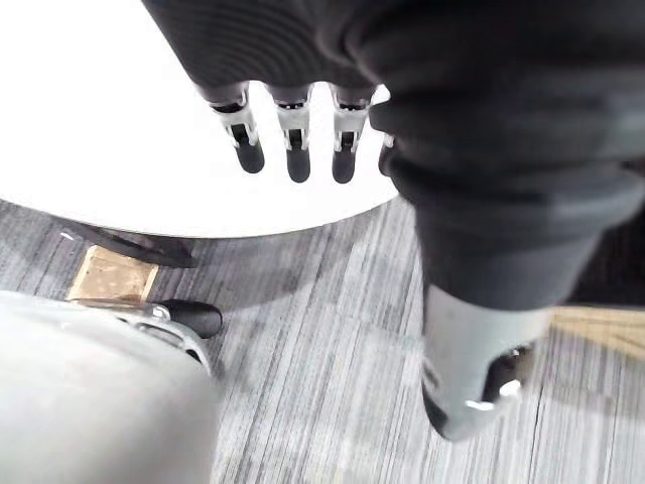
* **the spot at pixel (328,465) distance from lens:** 23.1 inches
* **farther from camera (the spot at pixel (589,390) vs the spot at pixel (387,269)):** the spot at pixel (589,390)
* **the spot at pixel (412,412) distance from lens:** 25.3 inches
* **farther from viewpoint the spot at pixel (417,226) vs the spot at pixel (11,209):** the spot at pixel (11,209)
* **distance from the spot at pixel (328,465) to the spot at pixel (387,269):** 15.8 inches
